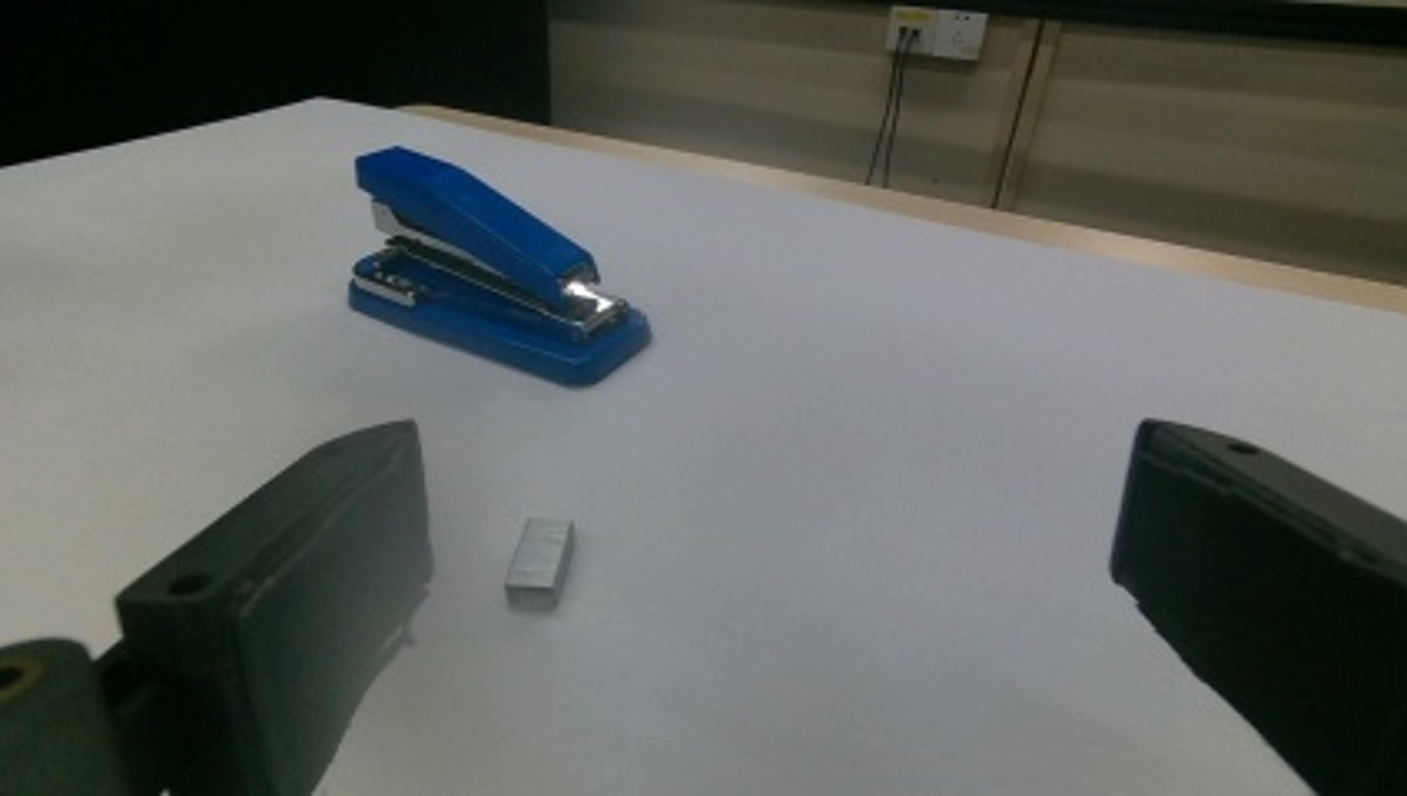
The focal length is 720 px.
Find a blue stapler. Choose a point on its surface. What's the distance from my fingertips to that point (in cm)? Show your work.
Where the fingertips would meet: pixel (759, 438), depth ≈ 11.2 cm
Blue stapler: pixel (482, 280), depth ≈ 28.4 cm
Forward = object depth - fingertip depth = 28.4 - 11.2 = 17.2 cm
Right of the fingertips ≈ -9.5 cm
Down from the fingertips ≈ -5.2 cm
Total distance = √(forward² + right² + down²) = √(17.2² + (-9.5)² + (-5.2)²) = 20.3 cm
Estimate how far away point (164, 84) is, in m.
0.797
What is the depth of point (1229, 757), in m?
0.153
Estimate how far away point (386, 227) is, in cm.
30.8
